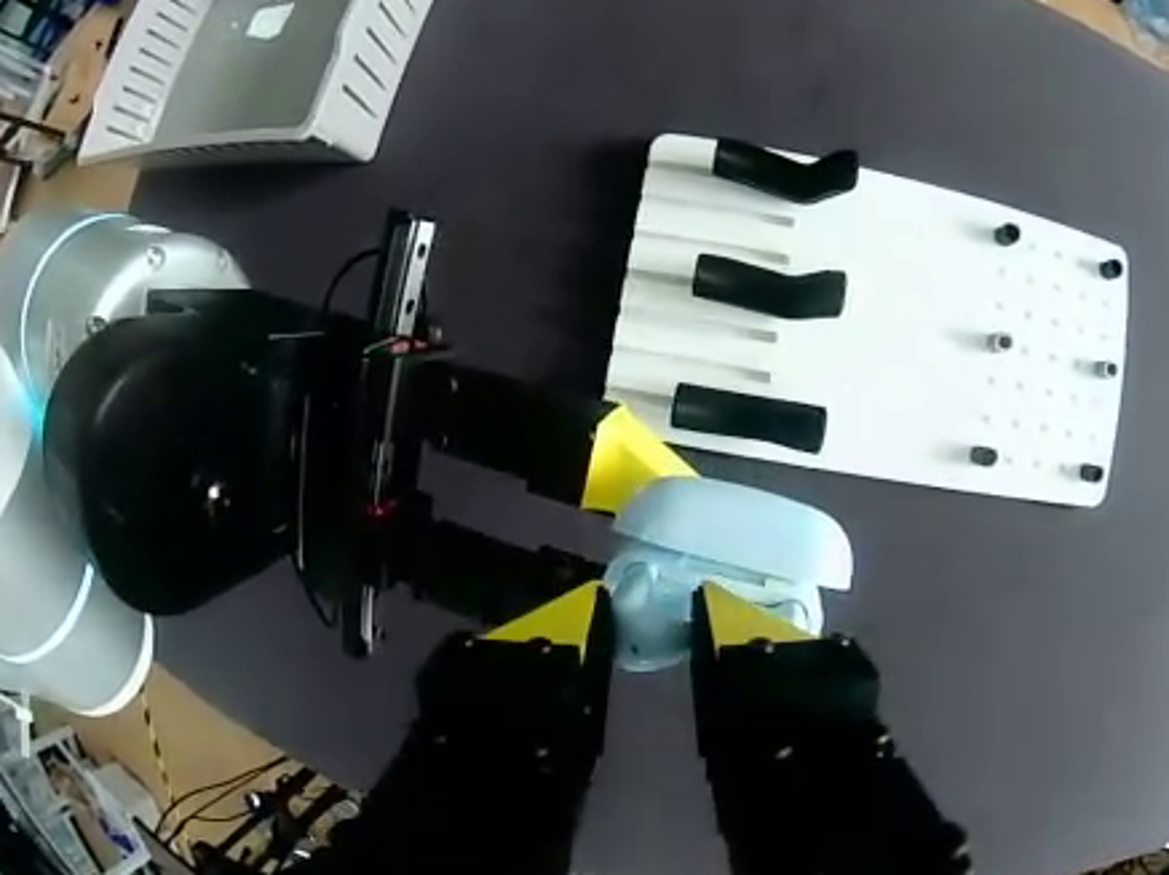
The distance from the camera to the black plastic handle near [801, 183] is 25.5 centimetres.
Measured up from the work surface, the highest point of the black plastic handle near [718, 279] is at 4.4 centimetres.
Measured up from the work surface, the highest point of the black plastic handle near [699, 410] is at 4.5 centimetres.
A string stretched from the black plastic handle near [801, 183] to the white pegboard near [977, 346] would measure 12.6 centimetres.
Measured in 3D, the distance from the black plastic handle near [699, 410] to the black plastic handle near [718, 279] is 6.0 centimetres.
